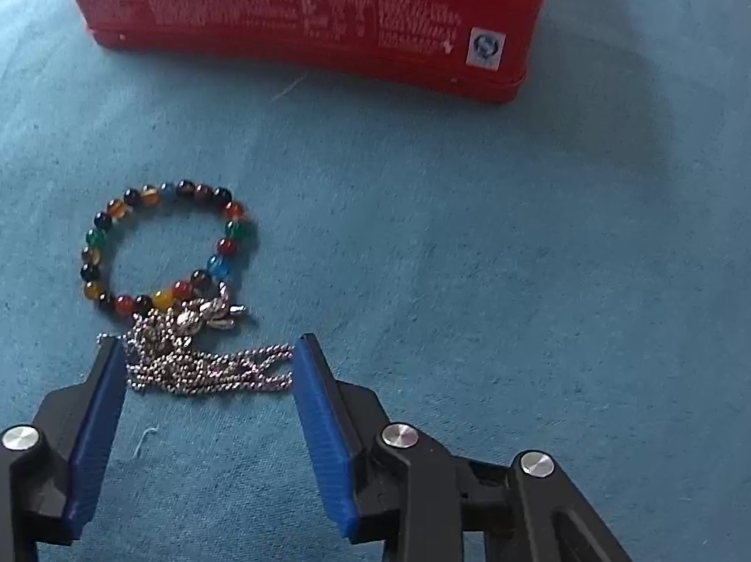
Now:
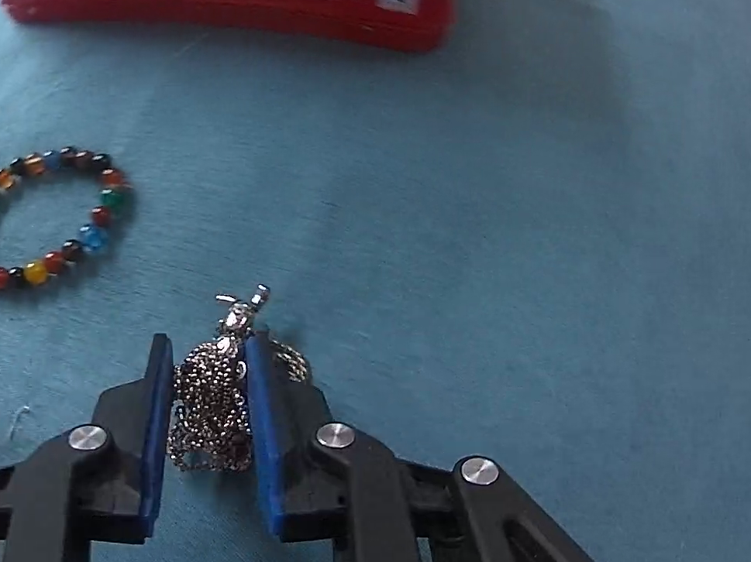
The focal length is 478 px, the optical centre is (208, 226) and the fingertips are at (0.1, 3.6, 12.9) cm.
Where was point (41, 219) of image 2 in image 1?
[158, 249]
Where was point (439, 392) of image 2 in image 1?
[516, 408]
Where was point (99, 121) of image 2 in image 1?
[208, 157]
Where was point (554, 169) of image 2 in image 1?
[610, 216]
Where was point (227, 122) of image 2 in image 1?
[332, 165]
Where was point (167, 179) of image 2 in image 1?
[281, 217]
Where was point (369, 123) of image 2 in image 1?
[457, 171]
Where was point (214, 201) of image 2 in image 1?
[326, 239]
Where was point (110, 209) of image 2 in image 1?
[234, 241]
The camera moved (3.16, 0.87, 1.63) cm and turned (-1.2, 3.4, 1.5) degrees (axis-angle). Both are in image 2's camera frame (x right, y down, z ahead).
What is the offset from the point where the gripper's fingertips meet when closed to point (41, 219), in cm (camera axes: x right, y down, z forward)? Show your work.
Match in image 1: (158, 249)
Lens distortion: too large to triangulate
Depth by eye ≈ 17.4 cm
Right of the camera ≈ -6.3 cm
Down from the camera ≈ -0.3 cm
Offset = (right, down, depth) − fingertips = (-6.3, -0.3, 17.4) − (0.1, 3.6, 12.9) = (-6.4, -3.9, 4.5) cm
Between the fingers? no
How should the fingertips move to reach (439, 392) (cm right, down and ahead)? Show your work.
Match in image 1: (516, 408)
Lens distortion: too large to triangulate
Depth by eye ≈ 11.7 cm
Right of the camera ≈ 6.5 cm
Down from the camera ≈ 4.7 cm
Offset = (right, down, depth) − fingertips = (6.5, 4.7, 11.7) − (0.1, 3.6, 12.9) = (6.4, 1.1, -1.2) cm
Between the fingers? no
